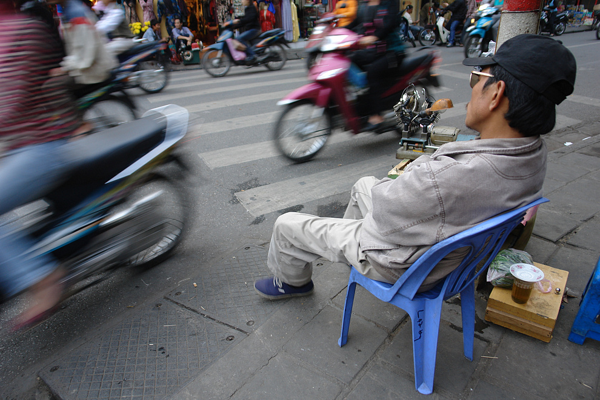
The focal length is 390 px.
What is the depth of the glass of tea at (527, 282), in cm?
188.3
